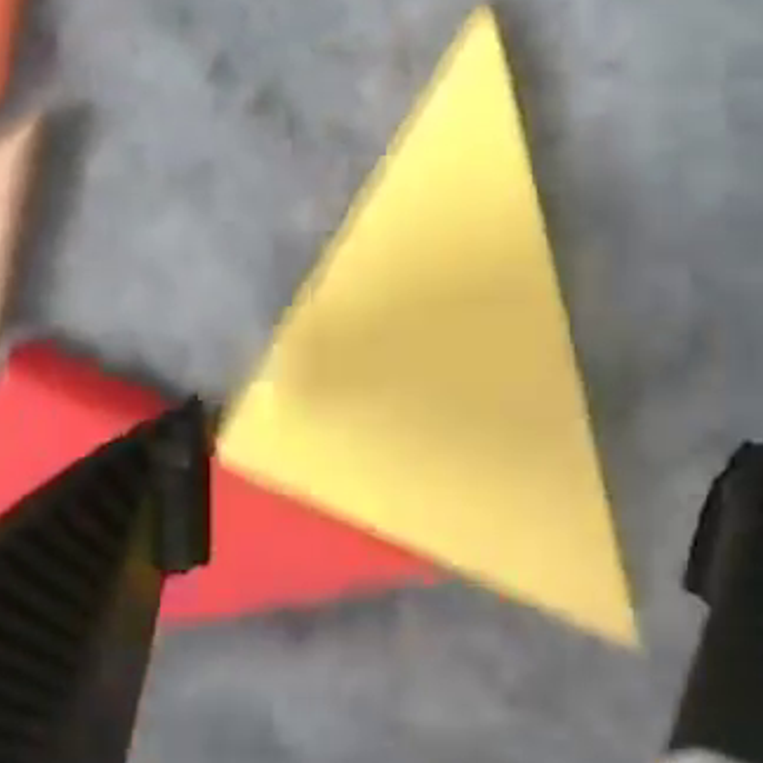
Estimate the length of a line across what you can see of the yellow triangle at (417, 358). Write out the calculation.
Real size ≈ 4.4 cm
Edges: (238, 399), (566, 324)
Size in the image = sqrt((566 - 238)^2 + (399 - 324)^2) = 336 px
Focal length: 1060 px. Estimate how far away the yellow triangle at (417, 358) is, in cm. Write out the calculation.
Depth = focal length * real size / size in the image = 1060 * 4.4 / 336 = 13.9 cm
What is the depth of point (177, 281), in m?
0.14
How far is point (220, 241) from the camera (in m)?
0.14
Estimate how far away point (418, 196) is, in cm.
12.8
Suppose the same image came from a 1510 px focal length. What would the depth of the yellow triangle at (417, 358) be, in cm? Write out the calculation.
Depth = focal length * real size / size in the image = 1510 * 4.4 / 336 = 19.8 cm
